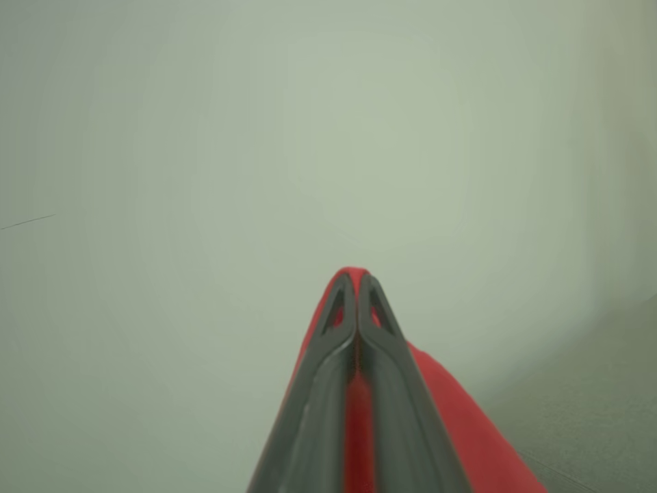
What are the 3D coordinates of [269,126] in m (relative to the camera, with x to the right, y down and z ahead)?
(-0.116, -0.241, 0.694)

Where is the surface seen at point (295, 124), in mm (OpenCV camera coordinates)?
(-66, -251, 711)

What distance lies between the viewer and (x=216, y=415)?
65.0cm

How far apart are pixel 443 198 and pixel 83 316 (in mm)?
781

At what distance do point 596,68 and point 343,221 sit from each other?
91.9cm

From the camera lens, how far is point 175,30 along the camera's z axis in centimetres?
64.7

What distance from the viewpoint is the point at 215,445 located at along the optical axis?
0.65 meters

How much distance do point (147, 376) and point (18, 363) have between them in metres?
0.19

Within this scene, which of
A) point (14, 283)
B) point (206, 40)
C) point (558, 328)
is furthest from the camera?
point (558, 328)

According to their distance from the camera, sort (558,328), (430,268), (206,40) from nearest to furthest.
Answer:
(206,40), (430,268), (558,328)

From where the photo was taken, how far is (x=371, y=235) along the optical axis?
0.77 metres

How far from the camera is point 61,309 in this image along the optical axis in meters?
0.58

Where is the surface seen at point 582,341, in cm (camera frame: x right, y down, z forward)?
(81.3, 30.4, 97.1)

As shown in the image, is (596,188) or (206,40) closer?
(206,40)

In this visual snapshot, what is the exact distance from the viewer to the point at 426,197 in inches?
31.81

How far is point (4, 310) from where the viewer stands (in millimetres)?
558

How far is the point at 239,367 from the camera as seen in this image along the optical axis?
670 millimetres

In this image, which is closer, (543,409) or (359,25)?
(543,409)

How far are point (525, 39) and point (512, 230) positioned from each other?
0.53 meters

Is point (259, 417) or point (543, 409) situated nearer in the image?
point (543, 409)

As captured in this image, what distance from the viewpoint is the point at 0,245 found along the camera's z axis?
1.833 ft

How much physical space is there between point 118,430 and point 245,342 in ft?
0.84

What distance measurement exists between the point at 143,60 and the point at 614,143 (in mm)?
1270
